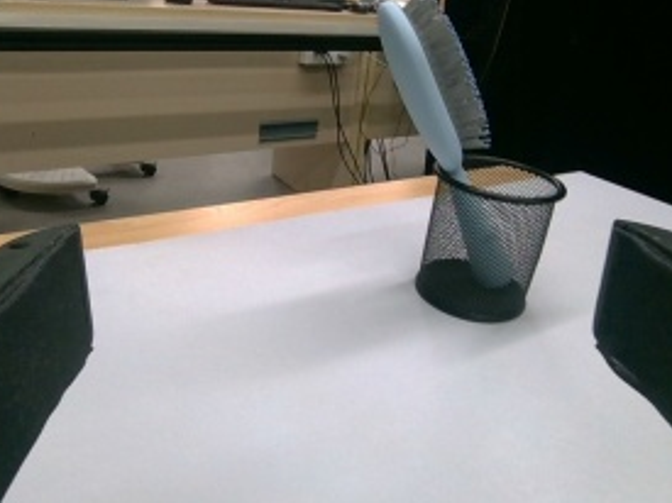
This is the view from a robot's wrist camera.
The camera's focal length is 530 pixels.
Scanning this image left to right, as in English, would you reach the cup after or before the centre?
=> after
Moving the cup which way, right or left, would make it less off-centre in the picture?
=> left
